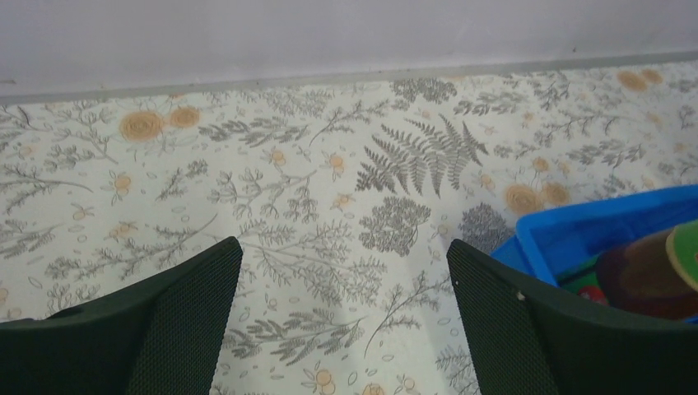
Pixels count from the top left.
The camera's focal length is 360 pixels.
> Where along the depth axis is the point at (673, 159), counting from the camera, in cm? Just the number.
41.5
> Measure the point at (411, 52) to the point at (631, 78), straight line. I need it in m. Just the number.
0.321
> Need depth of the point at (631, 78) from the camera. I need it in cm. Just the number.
48.3
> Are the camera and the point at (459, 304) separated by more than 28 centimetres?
No.
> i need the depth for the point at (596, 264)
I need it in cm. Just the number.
22.9
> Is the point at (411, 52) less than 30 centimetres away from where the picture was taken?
No.
